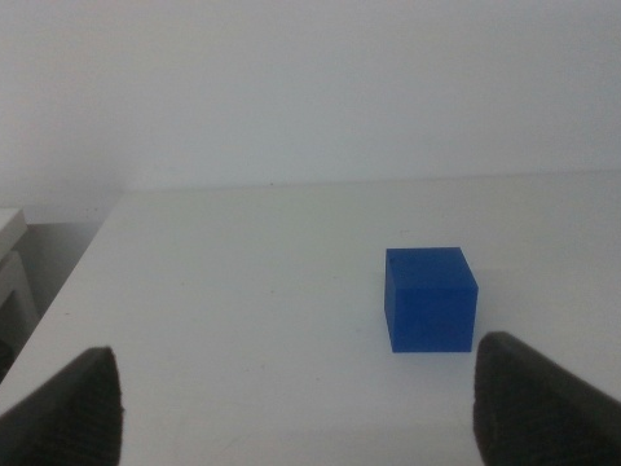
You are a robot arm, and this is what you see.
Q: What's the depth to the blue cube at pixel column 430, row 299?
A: 0.369 m
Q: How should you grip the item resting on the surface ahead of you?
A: Line your fingers up with two opposite flat sides and close them gently and evenly so it doesn't twist or slip.
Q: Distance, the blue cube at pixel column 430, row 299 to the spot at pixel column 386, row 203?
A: 0.243 m
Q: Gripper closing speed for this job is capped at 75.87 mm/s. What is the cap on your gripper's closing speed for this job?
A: Your gripper's closing speed is capped at 75.87 mm/s.
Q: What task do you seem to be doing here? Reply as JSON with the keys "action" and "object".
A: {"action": "approach, probably to pick up", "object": "blue cube"}
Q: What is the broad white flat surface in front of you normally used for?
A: It looks like a tabletop, which is normally used for supporting objects while they are handled or worked on.
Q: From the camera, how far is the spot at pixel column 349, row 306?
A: 0.442 m
